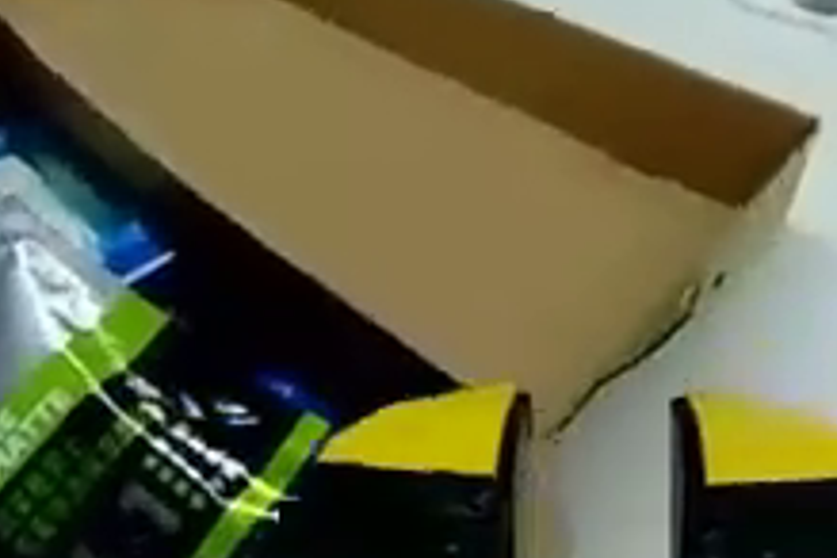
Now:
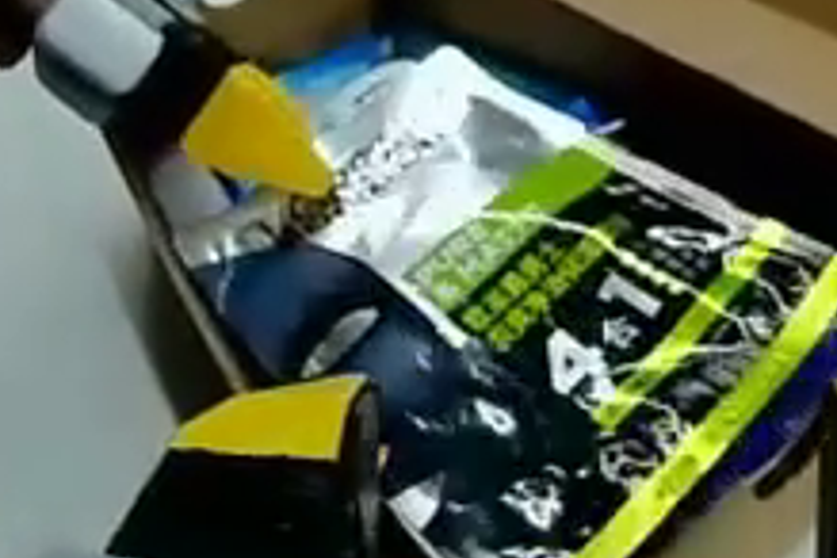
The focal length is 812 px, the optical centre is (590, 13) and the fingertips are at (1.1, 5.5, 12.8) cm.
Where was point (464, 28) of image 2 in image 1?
[61, 123]
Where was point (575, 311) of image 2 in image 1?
[96, 523]
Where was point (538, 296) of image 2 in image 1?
[60, 502]
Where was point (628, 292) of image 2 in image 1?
[147, 503]
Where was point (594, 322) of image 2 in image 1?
[117, 538]
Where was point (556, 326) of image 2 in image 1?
[78, 540]
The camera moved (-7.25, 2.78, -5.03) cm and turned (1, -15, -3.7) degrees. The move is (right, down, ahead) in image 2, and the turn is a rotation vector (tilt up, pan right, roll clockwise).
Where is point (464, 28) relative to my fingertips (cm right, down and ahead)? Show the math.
In image 1: (61, 123)
Lens distortion: too large to triangulate
Estimated depth ≈ 33.2 cm
Right of the camera = (x - centre x) · depth / focal length = (464 - 590) · 33.2 / 812 = -5.2 cm
Down from the camera = (y - centre y) · depth / focal length = (28 - 13) · 33.2 / 812 = 0.6 cm
From the fingertips = (right, down, depth) - fingertips = (-5.2, 0.6, 33.2) - (1.1, 5.5, 12.8) = (-6.3, -4.9, 20.4) cm
Is that point where the fingertips would close? no
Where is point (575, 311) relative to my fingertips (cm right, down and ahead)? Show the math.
In image 1: (96, 523)
Lens distortion: too large to triangulate
Estimated depth ≈ 18.9 cm
Right of the camera ≈ -0.4 cm
Down from the camera ≈ 7.3 cm
From the fingertips = (right, down, depth) - fingertips = (-0.4, 7.3, 18.9) - (1.1, 5.5, 12.8) = (-1.5, 1.8, 6.1) cm
Is that point where the fingertips would close? no
